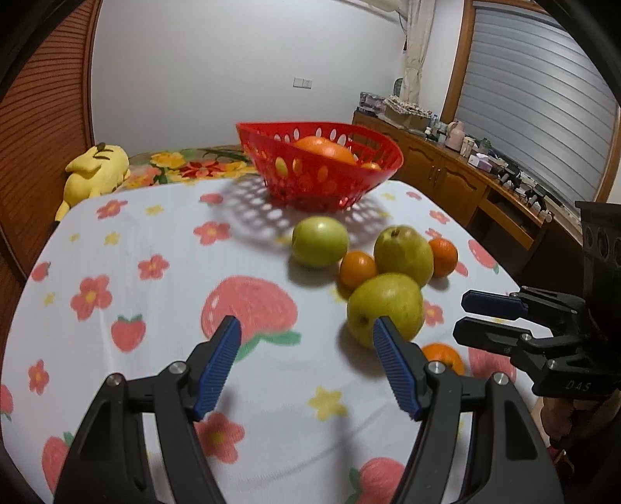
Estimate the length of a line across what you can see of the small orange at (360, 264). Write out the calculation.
Physical size ≈ 3.6 cm
Edges: (339, 278), (372, 257)
Apparent size = √((372 - 339)² + (278 - 257)²) = 39 px
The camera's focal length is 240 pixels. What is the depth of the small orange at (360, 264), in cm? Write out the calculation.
Depth = focal length · physical size / apparent size = 240 · 3.6 / 39 = 22.2 cm
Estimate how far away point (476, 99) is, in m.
1.242
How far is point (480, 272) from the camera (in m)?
0.289
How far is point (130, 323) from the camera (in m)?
0.150
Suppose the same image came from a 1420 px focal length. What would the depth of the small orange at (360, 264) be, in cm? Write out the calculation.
Depth = focal length · physical size / apparent size = 1420 · 3.6 / 39 = 131.1 cm
